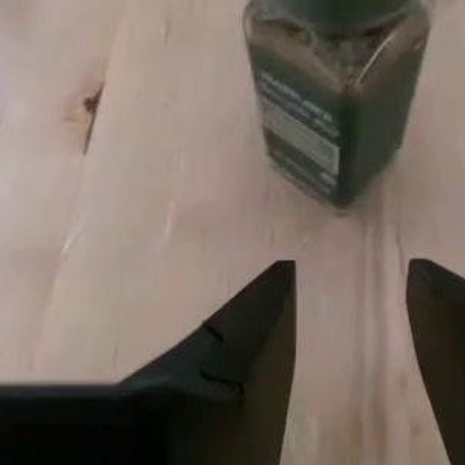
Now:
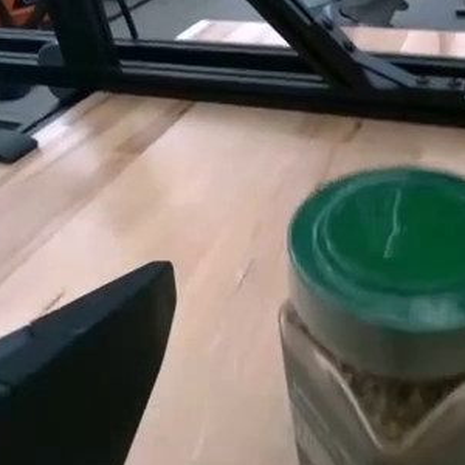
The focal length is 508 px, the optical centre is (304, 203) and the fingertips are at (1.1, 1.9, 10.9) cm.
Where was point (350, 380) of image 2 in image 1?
[313, 47]
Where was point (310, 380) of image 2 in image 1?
[281, 60]
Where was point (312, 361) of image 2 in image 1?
[280, 45]
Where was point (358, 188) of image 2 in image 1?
out of view
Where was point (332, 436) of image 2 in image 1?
[302, 99]
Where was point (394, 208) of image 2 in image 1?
out of view
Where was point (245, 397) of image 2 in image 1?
[208, 125]
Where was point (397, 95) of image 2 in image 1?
out of view
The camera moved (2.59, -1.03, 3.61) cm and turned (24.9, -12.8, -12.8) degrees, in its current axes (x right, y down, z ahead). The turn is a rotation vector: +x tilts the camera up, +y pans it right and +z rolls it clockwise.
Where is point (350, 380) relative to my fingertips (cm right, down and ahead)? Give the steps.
Match in image 1: (313, 47)
Lens distortion: small
Without the rotation = (313, 47) rotated by (-24.9, 12.8, 12.8) degrees = (437, 289)
Shift in y = 289 - 380 = -91 px
Pixels from centre = 289 - 203 = 86 px
Depth = (focal length * move down - pixels from centre * move ahead) / shift = (508 * (-1.03) - 86 * 3.61) / (-91) = (-523.24 - 310.46) / (-91) = -833.7 / (-91) = 9.2 cm
Right of the camera = (x - centre x) * depth / focal length = (350 - 304) * 9.2 / 508 = 0.8 cm
Down from the camera = (y - centre y) * depth / focal length = (380 - 203) * 9.2 / 508 = 3.2 cm
From the fingertips = (right, down, depth) - fingertips = (0.8, 3.2, 9.2) - (1.1, 1.9, 10.9) = (-0.3, 1.3, -1.7) cm
Between the fingers? yes
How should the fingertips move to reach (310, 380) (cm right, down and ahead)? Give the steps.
Match in image 1: (281, 60)
Lens distortion: small
Without the rotation = (281, 60) rotated by (-24.9, 12.8, 12.8) degrees = (403, 295)
Shift in x = 403 - 310 = 93 px
Pixels from centre = 403 - 304 = 99 px
Depth = (focal length * move right - pixels from centre * move ahead) / shift = (508 * 2.59 - 99 * 3.61) / 93 = (1315.72 - 357.39) / 93 = 958.33 / 93 = 10.3 cm
Right of the camera = (x - centre x) * depth / focal length = (310 - 304) * 10.3 / 508 = 0.1 cm
Down from the camera = (y - centre y) * depth / focal length = (380 - 203) * 10.3 / 508 = 3.6 cm
From the fingertips = (right, down, depth) - fingertips = (0.1, 3.6, 10.3) - (1.1, 1.9, 10.9) = (-1.0, 1.7, -0.6) cm
Between the fingers? maybe
